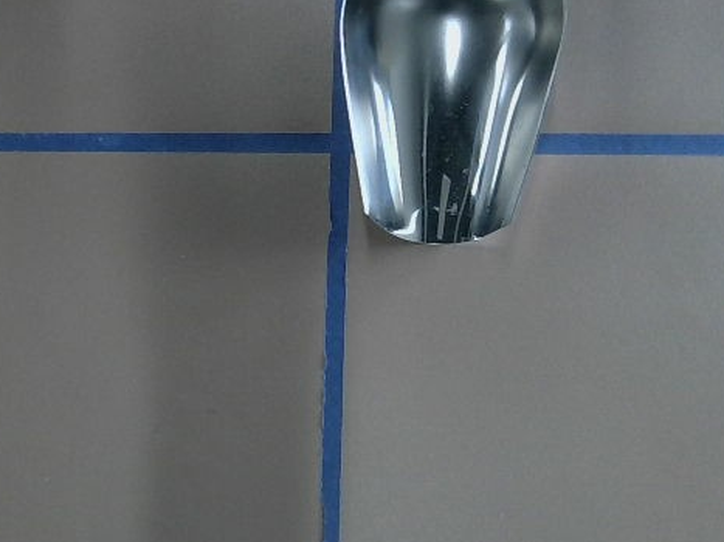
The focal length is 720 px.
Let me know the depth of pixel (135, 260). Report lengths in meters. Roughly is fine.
0.37 m, roughly.
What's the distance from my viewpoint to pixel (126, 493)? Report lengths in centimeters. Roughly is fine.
Approximately 37 cm.
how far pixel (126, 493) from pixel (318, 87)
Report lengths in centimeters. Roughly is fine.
It's about 23 cm.
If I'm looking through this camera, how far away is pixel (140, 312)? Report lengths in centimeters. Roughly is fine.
I'd estimate 37 cm.
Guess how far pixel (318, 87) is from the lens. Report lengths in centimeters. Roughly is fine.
It's 36 cm away.
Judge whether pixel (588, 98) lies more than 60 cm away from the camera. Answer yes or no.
no
